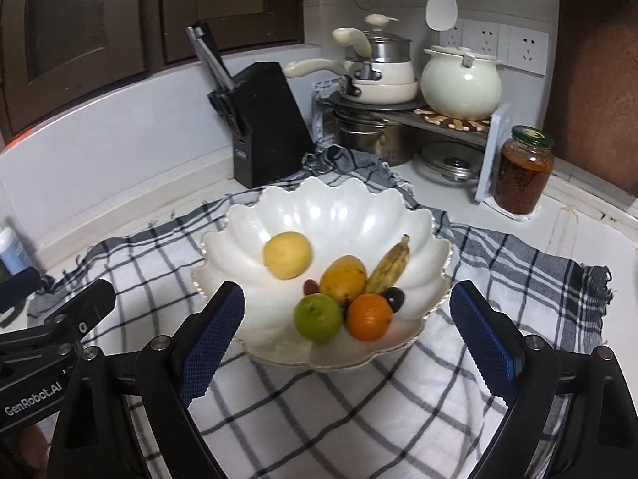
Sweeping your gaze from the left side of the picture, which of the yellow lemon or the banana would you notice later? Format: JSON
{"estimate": "the banana"}
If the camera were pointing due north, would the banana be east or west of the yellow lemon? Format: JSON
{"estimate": "east"}
